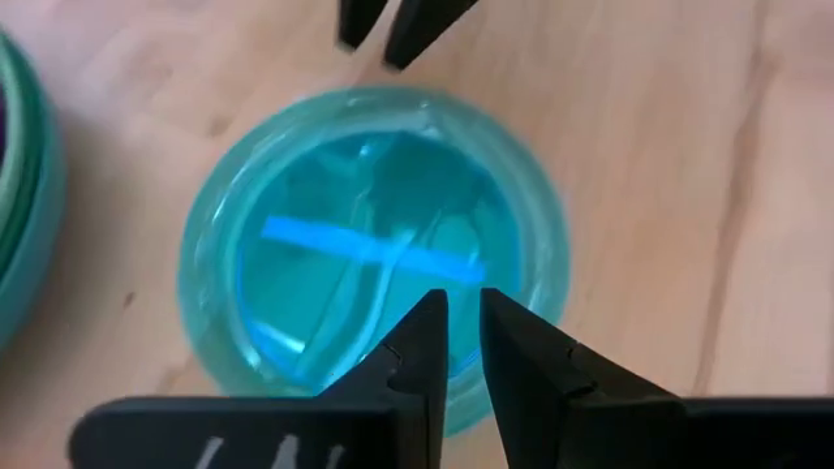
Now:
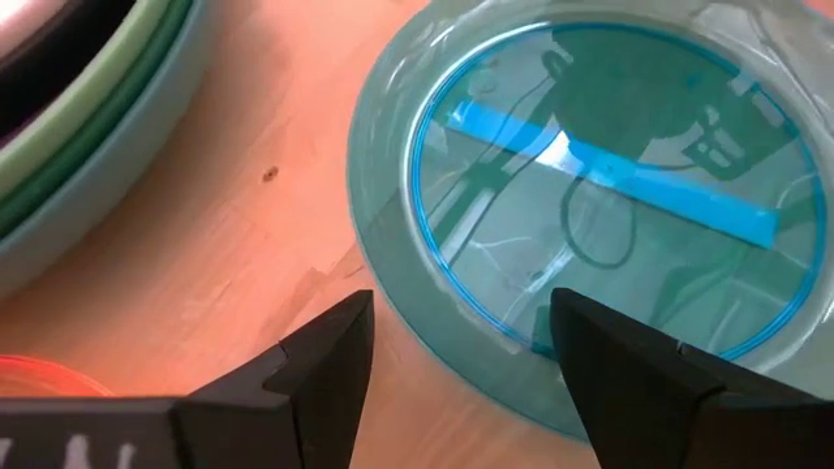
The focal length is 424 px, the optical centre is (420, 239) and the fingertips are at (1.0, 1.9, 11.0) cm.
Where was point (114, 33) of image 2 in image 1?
out of view
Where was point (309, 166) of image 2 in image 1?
[158, 288]
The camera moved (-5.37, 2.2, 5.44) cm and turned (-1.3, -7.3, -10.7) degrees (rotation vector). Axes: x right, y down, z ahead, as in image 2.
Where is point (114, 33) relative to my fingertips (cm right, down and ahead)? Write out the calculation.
Same point in image 1: out of view, so can't triangulate
Depth by eye ≈ 9.9 cm
Right of the camera ≈ -7.3 cm
Down from the camera ≈ -4.9 cm
Offset = (right, down, depth) - fingertips = (-7.3, -4.9, 9.9) - (1.0, 1.9, 11.0) = (-8.3, -6.8, -1.1) cm
Between the fingers? no
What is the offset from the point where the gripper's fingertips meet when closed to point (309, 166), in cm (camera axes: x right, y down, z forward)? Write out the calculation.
Same point in image 1: (158, 288)
Lens distortion: small
Corrected for the turn = (158, 288) rotated by (1.3, 7.3, 10.7) degrees = (224, 234)
Disparity in x = 224 - 309 = -85 px
Pixels from centre = 224 - 420 = -196 px
Depth = (focal length × move right - pixels from centre × move ahead) / disparity = (424 × (-5.37) - (-196) × 5.44) / (-85) = (-2276.88 - (-1066.24)) / (-85) = -1210.64 / (-85) = 14.2 cm
Right of the camera = (x - centre x) × depth / focal length = (309 - 420) × 14.2 / 424 = -3.7 cm
Down from the camera = (y - centre y) × depth / focal length = (166 - 239) × 14.2 / 424 = -2.4 cm
Offset = (right, down, depth) - fingertips = (-3.7, -2.4, 14.2) - (1.0, 1.9, 11.0) = (-4.7, -4.3, 3.2) cm
Between the fingers? no
